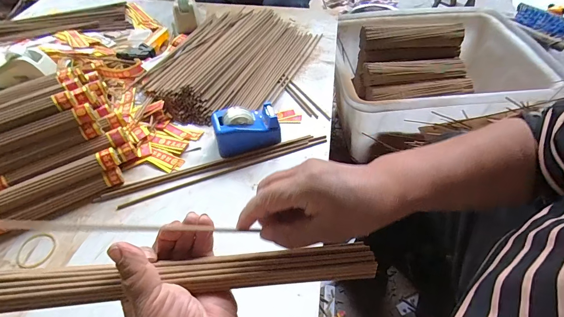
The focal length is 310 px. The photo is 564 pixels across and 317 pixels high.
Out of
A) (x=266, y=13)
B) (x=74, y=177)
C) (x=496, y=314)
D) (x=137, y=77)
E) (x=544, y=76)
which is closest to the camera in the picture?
(x=496, y=314)

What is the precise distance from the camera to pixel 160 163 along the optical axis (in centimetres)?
46.7

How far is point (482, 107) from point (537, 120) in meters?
0.53

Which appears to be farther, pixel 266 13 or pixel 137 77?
pixel 266 13

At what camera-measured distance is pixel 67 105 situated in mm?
423

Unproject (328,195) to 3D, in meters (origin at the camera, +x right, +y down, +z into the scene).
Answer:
(0.032, 0.026, 0.218)

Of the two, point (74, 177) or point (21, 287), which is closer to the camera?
point (21, 287)

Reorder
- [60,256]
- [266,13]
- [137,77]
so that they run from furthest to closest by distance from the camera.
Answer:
1. [266,13]
2. [137,77]
3. [60,256]

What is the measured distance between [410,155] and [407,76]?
743mm

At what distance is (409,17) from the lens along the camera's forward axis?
96.1 centimetres

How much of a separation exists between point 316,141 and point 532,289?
0.33 metres

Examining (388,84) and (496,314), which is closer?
(496,314)

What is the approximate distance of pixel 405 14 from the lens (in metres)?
0.97

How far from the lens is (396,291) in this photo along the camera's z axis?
29.86 inches

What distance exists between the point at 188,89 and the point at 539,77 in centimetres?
100.1

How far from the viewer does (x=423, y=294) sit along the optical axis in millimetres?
756

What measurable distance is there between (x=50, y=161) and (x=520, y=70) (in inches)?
45.94

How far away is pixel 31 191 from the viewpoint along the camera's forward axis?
400mm

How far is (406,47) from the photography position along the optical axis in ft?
3.11

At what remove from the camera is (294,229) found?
0.23 meters

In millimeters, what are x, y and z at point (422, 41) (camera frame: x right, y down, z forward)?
(427, -357, 947)

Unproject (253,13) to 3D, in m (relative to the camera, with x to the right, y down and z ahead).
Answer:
(-0.065, -0.334, 0.717)

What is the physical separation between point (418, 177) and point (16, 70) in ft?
2.28
